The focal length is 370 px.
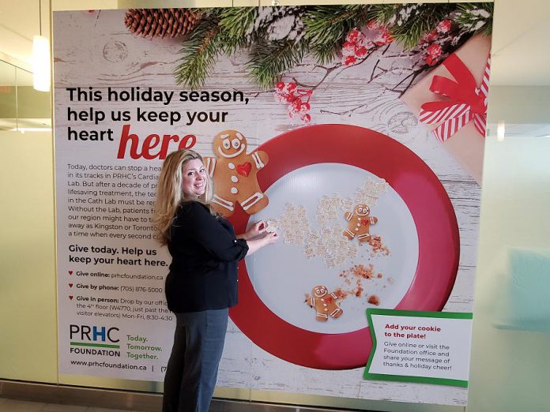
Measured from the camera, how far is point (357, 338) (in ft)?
5.87

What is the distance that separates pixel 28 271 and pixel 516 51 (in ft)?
8.94

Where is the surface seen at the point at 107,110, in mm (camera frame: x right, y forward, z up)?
(-814, 1814, 468)

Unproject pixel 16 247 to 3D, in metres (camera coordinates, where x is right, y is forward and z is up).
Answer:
(-1.43, 2.05, -0.23)

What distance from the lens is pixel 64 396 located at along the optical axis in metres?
2.05

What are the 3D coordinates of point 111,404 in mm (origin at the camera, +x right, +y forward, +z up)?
(-883, 2016, -1075)

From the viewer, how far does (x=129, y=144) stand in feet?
5.95

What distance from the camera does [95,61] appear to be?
1.81 meters

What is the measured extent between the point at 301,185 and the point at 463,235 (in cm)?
78

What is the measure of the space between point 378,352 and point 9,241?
2045mm

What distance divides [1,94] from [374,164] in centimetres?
197

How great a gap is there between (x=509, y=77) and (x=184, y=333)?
1876 mm

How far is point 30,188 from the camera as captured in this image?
6.61 ft

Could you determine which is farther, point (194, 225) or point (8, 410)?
point (8, 410)

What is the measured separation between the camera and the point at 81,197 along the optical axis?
186cm

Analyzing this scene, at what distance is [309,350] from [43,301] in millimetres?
1472

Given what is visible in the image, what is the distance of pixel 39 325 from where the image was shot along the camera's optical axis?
2.06m

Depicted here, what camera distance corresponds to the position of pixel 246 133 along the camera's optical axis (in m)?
1.76

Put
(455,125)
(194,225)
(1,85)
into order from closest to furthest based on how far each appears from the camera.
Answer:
1. (194,225)
2. (455,125)
3. (1,85)

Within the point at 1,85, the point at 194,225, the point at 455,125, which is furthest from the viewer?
the point at 1,85

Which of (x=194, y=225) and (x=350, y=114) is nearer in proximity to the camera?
(x=194, y=225)

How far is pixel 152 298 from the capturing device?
73.5 inches

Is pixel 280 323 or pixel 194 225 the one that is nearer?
pixel 194 225
